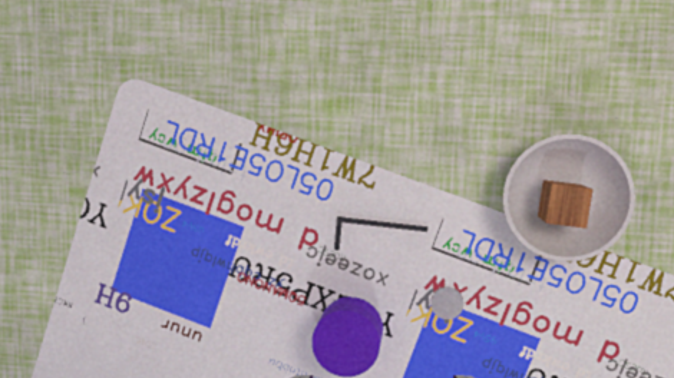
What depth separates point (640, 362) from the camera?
0.374 metres

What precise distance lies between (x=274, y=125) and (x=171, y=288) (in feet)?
0.504

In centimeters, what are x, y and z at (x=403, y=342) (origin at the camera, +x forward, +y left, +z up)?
(40.2, -5.2, -11.8)

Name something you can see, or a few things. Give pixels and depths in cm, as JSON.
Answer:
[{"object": "cylinder", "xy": [347, 337], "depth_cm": 37.8}, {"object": "bowl", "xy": [578, 169], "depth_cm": 36.0}, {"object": "hex key", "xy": [372, 224], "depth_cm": 39.0}, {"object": "cube", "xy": [565, 204], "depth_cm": 33.9}, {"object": "coin", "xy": [446, 302], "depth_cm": 39.0}]

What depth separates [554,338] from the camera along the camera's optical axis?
1.255 ft

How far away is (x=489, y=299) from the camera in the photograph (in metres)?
0.387

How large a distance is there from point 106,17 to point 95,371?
0.281 metres

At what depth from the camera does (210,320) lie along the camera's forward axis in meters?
0.425

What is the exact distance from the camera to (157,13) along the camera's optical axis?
401 millimetres

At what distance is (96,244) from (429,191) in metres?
0.265

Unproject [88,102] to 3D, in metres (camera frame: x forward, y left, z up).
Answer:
(0.419, 0.191, 0.068)

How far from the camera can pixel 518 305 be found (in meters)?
0.384

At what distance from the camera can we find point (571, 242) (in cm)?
35.9

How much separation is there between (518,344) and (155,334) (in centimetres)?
28.3

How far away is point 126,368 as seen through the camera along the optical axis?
1.452ft
